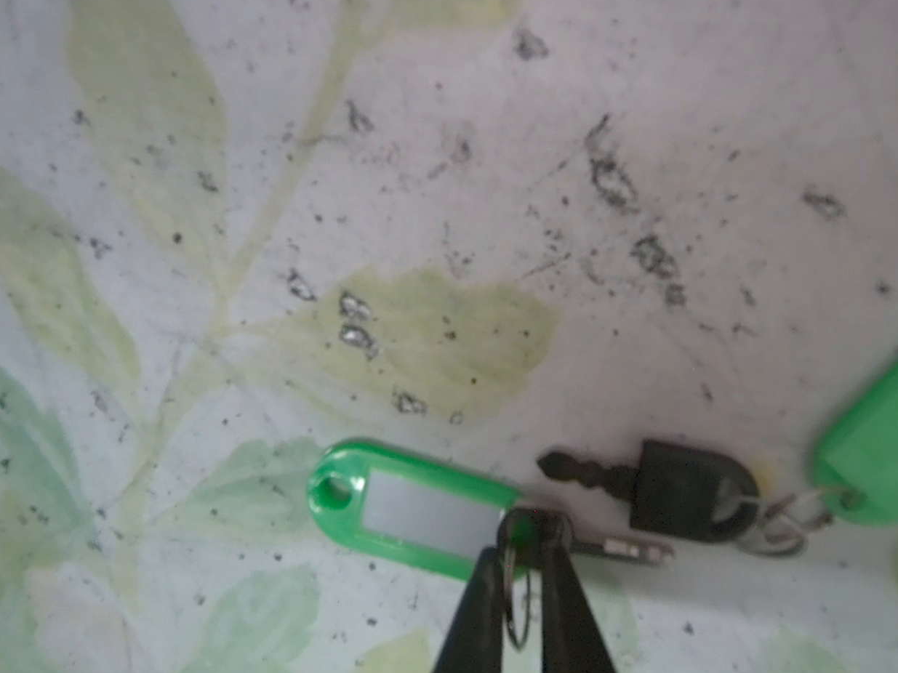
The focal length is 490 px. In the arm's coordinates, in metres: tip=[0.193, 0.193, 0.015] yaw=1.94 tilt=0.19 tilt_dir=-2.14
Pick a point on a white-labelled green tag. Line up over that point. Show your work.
White-labelled green tag: at (419, 513)
Where the gripper would land: (526, 553)
Error right in the image ≈ -0.023 m
Error up in the image ≈ 0.006 m
Image right, in the arm's axes = (cos(yaw), sin(yaw)) = (cos(1.94), sin(1.94)) = (-0.361, 0.933)
Image up, in the arm's axes = (-sin(yaw), cos(yaw)) = (-0.933, -0.361)
Move = error right · image right + error up · image up = -0.023 · (-0.361, 0.933) + 0.006 · (-0.933, -0.361) = (0.003, -0.024) m
Goal = tip + move = (0.193, 0.193) + (0.003, -0.024) = (0.196, 0.169) m
Length of the move = √(0.003² + (-0.024)²) = 0.024 m
Lined up to begin with (within 0.02 m)? 0.024 ≥ 0.02, so no
